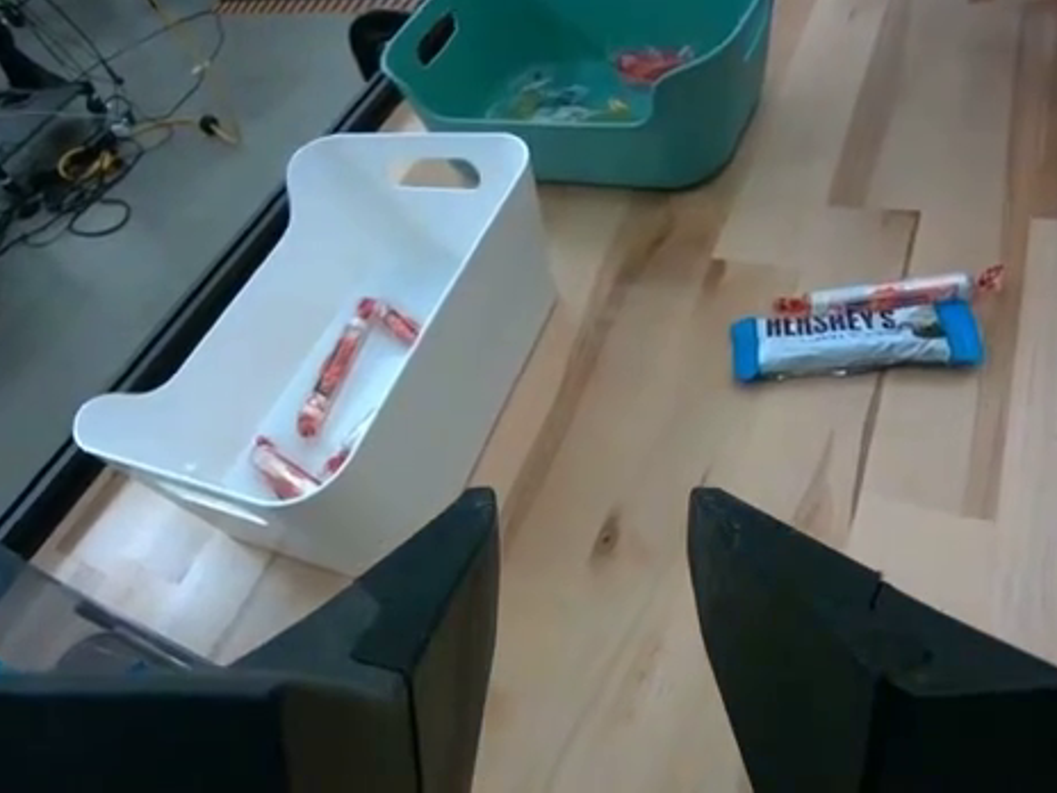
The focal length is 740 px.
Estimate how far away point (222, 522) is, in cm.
30.7
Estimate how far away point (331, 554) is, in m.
0.280
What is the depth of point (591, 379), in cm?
33.6
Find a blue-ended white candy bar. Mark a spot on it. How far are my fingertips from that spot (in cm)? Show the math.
Where the fingertips would meet: pixel (596, 518), depth ≈ 11.0 cm
Blue-ended white candy bar: pixel (919, 336), depth ≈ 28.9 cm
Ahead = object depth - fingertip depth = 28.9 - 11.0 = 17.9 cm
Right of the fingertips ≈ 14.4 cm
Down from the fingertips ≈ -4.0 cm
Straight-line distance = √(ahead² + right² + down²) = √(17.9² + 14.4² + (-4.0)²) = 23.3 cm
